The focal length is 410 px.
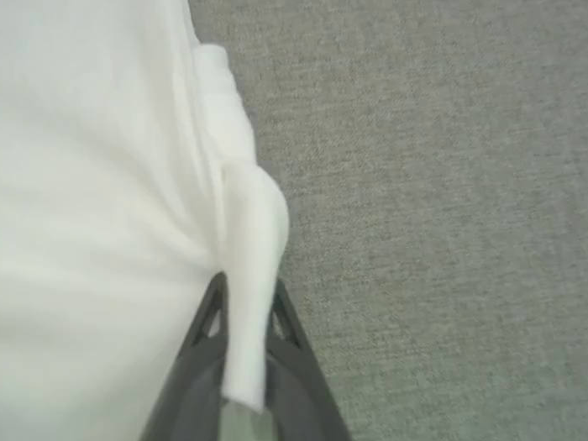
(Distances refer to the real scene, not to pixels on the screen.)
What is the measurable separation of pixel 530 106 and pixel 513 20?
0.03 metres

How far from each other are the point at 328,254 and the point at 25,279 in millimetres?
93

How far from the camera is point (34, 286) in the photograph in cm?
11.4

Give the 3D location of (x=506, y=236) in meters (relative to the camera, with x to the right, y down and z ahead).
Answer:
(0.061, 0.005, 0.131)

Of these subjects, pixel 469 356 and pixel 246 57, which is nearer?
pixel 469 356

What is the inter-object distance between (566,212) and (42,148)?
16.3 centimetres

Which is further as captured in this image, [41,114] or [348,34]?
[348,34]

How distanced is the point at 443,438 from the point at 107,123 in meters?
0.14

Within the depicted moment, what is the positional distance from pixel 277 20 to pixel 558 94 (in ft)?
0.31

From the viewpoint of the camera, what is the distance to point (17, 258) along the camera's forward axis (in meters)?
0.12

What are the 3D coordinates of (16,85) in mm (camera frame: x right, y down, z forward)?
(-94, -46, 130)

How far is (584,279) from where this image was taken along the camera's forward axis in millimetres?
128

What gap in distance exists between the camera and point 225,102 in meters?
0.13

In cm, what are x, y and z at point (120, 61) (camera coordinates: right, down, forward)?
(-5.7, -5.3, 13.4)

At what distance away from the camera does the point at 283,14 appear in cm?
15.0

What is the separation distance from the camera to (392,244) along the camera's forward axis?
128 millimetres

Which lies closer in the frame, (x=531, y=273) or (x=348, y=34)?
(x=531, y=273)

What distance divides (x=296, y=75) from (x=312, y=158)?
0.101 ft

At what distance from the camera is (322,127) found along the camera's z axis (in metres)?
0.14

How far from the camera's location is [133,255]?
117mm

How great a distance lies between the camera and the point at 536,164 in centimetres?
13.8
